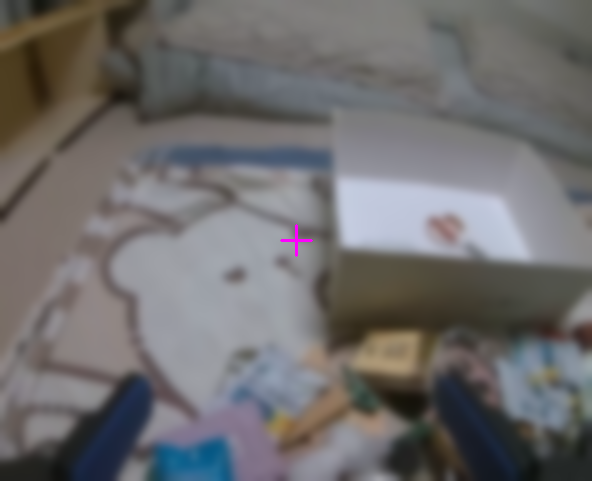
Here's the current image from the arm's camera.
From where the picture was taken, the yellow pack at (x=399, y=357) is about 26.4 cm away.
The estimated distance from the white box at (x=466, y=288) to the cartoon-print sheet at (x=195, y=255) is 29.9 cm.
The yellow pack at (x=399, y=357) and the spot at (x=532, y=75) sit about 93.4 cm from each other.
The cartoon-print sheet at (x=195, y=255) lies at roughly 39.4 cm from the camera.
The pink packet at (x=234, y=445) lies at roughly 21.4 cm from the camera.
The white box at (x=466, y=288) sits 28.1 cm from the camera.
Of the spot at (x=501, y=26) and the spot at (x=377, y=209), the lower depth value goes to the spot at (x=377, y=209).
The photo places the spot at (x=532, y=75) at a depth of 70.5 cm.
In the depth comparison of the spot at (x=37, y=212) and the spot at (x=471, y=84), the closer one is the spot at (x=37, y=212).
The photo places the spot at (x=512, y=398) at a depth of 22.2 cm.
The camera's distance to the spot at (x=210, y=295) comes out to 35.2 cm.
